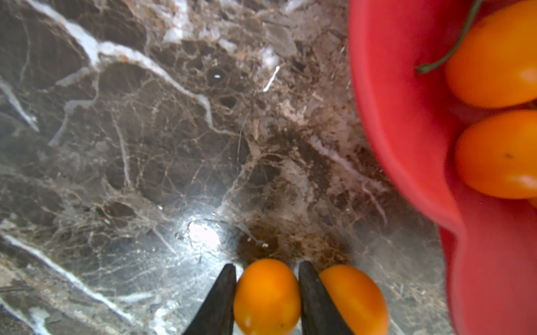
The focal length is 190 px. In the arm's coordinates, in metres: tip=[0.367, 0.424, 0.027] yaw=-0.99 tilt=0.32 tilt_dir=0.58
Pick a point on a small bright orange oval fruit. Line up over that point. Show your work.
Small bright orange oval fruit: pixel (266, 295)
Going straight down, the gripper lands at: (268, 273)
Gap right in the picture ~ -0.001 m
Gap up in the picture ~ 0.003 m
Picture right, in the arm's axes = (cos(yaw), sin(yaw)) = (cos(-0.99), sin(-0.99)) = (0.549, -0.836)
Picture up, in the arm's axes = (-sin(yaw), cos(yaw)) = (0.836, 0.549)
Move = gap right * picture right + gap up * picture up = -0.001 * (0.549, -0.836) + 0.003 * (0.836, 0.549) = (0.002, 0.002) m
Goal = tip + move = (0.367, 0.424) + (0.002, 0.002) = (0.369, 0.426) m
Distance to move = sqrt(0.002**2 + 0.002**2) = 0.003 m
Lined up before the move (within 0.02 m)? 0.003 < 0.02, so yes
